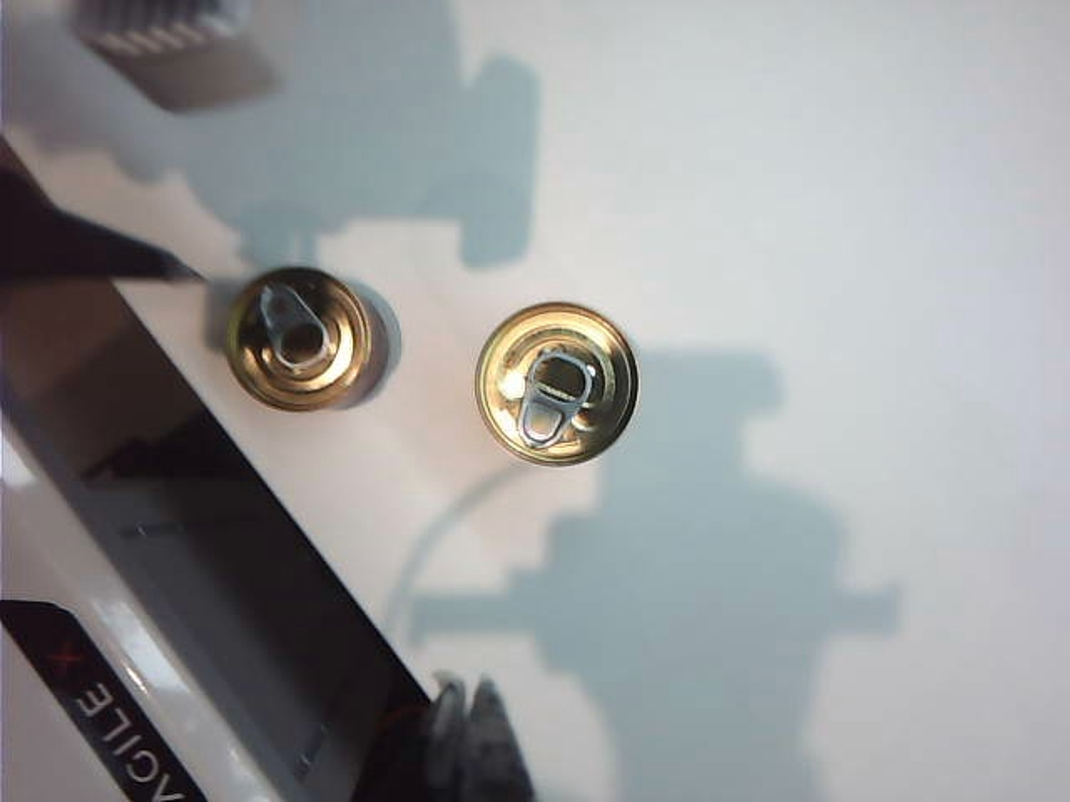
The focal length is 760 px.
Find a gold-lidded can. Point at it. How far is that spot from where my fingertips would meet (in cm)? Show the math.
Where the fingertips would meet: pixel (473, 694), depth: about 9.6 cm
Gold-lidded can: pixel (555, 371), depth: about 25.0 cm
Forward = object depth - fingertip depth = 25.0 - 9.6 = 15.4 cm
Right of the fingertips: about 1.3 cm
Down from the fingertips: about -4.6 cm
Straight-line distance = sqrt(forward^2 + right^2 + down^2) = sqrt(15.4^2 + 1.3^2 + (-4.6)^2) = 16.1 cm
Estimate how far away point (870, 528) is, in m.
0.316
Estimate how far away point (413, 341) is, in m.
0.321
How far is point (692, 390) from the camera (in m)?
0.318
